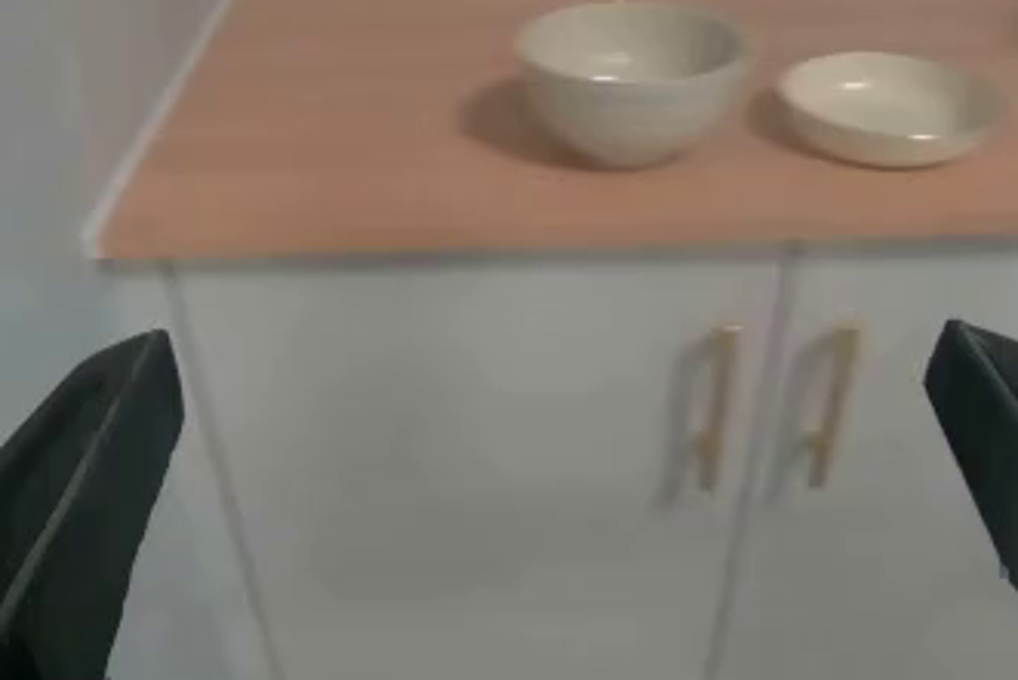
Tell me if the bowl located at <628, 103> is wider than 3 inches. yes
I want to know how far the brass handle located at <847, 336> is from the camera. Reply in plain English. Its depth is about 25.4 inches.
